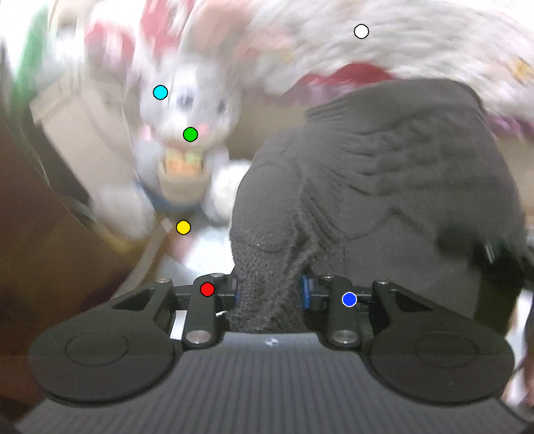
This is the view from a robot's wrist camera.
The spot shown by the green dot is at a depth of 388 millimeters.
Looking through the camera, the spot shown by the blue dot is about 83 millimeters away.
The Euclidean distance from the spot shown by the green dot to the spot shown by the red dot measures 353 millimeters.
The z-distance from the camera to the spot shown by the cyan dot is 361 millimeters.
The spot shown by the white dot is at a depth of 288 millimeters.
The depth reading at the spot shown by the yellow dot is 514 millimeters.
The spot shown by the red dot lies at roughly 91 millimeters from the camera.
